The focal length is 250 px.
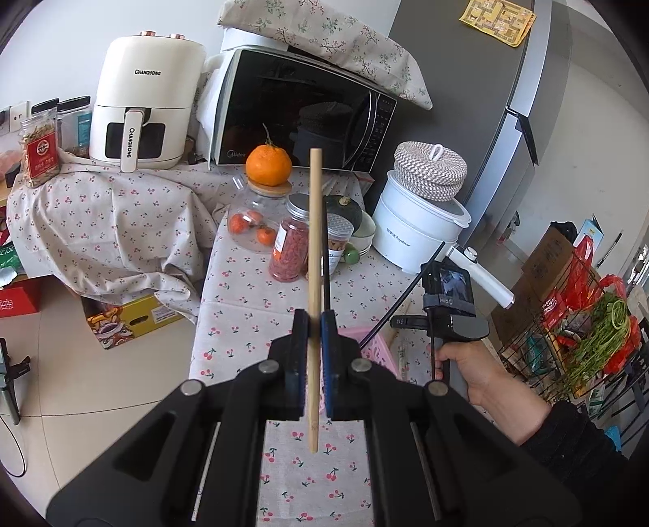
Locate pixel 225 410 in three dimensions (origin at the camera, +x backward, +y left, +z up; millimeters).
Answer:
(-56, 24, -43)

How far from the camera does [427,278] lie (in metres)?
0.322

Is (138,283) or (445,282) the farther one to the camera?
(138,283)

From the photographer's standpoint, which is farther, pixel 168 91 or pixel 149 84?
pixel 168 91

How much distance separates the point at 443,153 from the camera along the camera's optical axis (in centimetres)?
48.7

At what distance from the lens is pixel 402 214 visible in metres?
0.503

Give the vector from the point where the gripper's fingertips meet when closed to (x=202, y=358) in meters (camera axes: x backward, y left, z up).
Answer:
(-0.146, 0.142, -0.098)

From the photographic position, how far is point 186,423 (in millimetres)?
49

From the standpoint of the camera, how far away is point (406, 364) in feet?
1.186

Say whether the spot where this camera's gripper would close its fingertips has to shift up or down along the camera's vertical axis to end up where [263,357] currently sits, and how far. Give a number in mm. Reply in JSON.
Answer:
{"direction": "down", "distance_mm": 101}

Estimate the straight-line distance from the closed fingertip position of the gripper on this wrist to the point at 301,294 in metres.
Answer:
0.293

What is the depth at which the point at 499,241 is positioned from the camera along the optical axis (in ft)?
6.846

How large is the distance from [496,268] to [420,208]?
1.751m

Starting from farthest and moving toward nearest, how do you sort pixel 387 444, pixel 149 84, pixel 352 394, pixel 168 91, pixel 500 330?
1. pixel 500 330
2. pixel 168 91
3. pixel 149 84
4. pixel 352 394
5. pixel 387 444

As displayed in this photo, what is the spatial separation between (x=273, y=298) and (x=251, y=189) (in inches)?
7.56

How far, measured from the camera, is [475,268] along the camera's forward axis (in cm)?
48.8

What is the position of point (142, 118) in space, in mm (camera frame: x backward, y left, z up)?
(-299, 289, 230)

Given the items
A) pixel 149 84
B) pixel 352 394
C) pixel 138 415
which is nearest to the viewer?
pixel 352 394

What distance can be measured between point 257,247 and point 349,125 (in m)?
0.374

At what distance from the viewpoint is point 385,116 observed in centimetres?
58.0

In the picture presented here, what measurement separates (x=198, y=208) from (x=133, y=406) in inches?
19.78

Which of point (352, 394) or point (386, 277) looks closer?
point (352, 394)

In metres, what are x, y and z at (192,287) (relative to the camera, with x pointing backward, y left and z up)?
(-0.570, 0.303, -0.082)

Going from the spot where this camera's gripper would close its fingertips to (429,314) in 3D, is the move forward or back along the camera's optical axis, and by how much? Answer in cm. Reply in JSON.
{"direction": "forward", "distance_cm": 16.0}

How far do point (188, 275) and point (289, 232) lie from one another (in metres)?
0.341

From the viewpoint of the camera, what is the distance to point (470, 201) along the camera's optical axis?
2.025 ft

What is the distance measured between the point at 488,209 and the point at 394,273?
1.264ft
